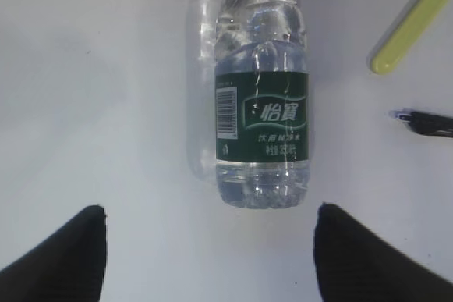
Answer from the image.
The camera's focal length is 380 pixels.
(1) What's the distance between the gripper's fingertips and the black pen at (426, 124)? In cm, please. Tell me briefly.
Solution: Looks like 23.1 cm.
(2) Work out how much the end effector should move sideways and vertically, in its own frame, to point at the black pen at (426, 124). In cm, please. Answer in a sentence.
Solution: Move 15.9 cm to the right and 2.4 cm down.
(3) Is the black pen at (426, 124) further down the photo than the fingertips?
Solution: No.
